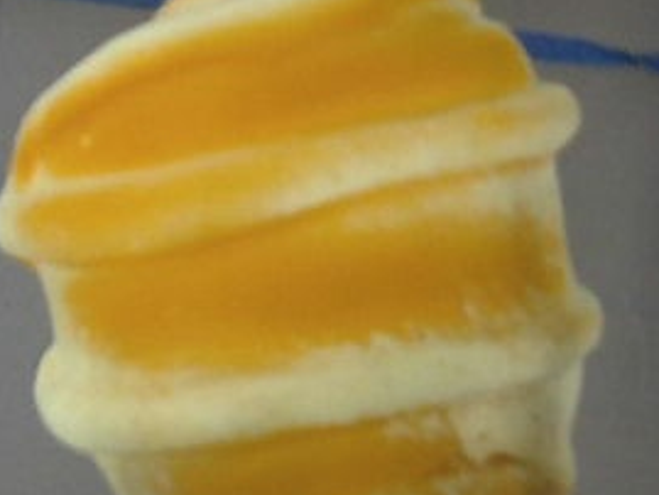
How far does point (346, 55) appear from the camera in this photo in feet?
0.423

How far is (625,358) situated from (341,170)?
0.340 metres

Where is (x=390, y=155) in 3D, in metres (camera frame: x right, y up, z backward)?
(0.007, 0.010, -0.125)

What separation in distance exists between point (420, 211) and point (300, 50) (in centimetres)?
2.3

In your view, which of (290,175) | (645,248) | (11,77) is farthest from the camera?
(645,248)

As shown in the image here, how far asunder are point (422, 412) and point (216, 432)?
0.023m

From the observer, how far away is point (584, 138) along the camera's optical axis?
1.397 feet

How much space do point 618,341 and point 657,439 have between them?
0.042m

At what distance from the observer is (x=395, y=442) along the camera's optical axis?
0.127m

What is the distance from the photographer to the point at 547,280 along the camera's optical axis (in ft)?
0.437

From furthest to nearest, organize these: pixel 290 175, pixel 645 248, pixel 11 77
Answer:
pixel 645 248, pixel 11 77, pixel 290 175

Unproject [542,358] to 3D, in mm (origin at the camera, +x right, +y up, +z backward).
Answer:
(24, -13, -131)

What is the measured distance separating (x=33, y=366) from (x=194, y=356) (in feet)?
1.036

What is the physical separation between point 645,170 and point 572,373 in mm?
309

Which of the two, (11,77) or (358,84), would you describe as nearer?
(358,84)

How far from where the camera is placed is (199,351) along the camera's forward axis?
0.409ft

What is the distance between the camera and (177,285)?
4.93 inches

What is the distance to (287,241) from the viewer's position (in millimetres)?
125

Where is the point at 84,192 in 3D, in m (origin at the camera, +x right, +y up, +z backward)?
(-0.027, 0.006, -0.125)

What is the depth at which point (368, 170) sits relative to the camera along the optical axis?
4.91 inches

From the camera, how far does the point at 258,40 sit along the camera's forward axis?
12.9 centimetres

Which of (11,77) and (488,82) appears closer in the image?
(488,82)

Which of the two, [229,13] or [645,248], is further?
[645,248]
